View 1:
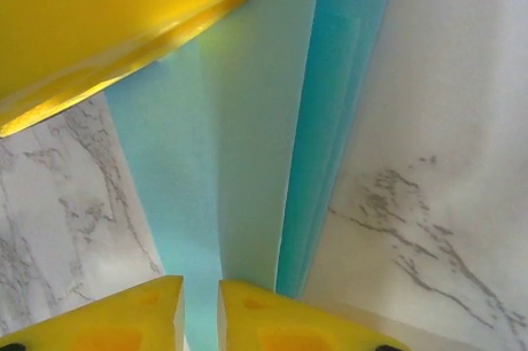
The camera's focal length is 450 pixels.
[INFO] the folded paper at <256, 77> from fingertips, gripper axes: 0.010 m to the right, 0.046 m up and 0.008 m forward
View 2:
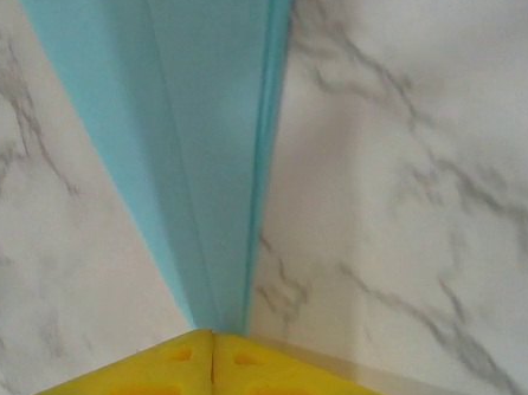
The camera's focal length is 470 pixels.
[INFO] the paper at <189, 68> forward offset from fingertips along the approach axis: 0.022 m
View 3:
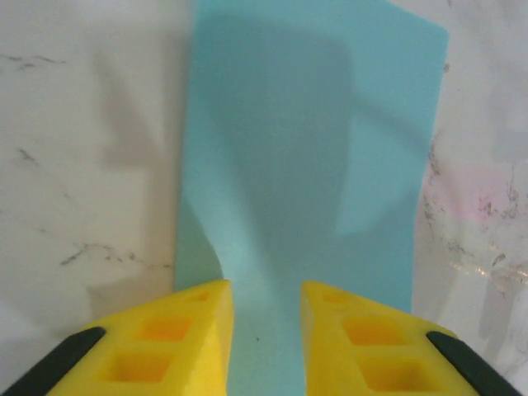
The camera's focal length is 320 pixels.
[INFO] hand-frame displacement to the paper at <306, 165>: 0.011 m to the right, 0.033 m up and 0.021 m forward
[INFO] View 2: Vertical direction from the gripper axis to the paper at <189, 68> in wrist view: up
